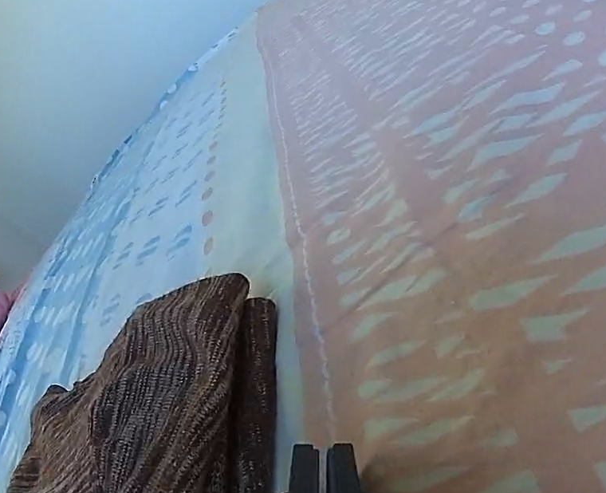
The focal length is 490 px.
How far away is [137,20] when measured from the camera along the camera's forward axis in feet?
6.143

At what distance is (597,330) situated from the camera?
0.096 meters

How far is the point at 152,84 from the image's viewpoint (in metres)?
2.028

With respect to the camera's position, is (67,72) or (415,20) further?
(67,72)

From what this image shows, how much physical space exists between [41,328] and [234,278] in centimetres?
48.6

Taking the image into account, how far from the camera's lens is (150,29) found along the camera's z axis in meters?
1.901

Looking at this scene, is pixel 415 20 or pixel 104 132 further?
pixel 104 132

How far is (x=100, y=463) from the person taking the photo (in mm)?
174

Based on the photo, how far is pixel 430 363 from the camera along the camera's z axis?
124 millimetres

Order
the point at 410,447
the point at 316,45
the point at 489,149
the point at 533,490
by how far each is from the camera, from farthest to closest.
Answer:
1. the point at 316,45
2. the point at 489,149
3. the point at 410,447
4. the point at 533,490

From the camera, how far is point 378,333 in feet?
0.477

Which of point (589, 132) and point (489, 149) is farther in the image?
point (489, 149)

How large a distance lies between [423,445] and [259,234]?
6.50 inches

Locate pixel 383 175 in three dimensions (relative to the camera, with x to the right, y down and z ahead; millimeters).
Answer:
(34, -31, 206)

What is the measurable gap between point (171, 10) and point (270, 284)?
6.647 feet

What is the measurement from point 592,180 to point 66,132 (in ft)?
7.717

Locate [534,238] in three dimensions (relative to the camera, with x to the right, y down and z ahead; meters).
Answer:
(0.064, -0.004, 0.126)

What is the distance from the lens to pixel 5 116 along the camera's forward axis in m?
1.991

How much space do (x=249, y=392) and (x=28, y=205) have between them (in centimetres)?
250.3

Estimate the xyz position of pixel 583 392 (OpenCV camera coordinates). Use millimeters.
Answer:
(60, 29, 90)

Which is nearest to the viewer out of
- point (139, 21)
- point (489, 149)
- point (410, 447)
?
point (410, 447)

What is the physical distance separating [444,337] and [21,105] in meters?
2.405

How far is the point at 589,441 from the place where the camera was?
82 millimetres
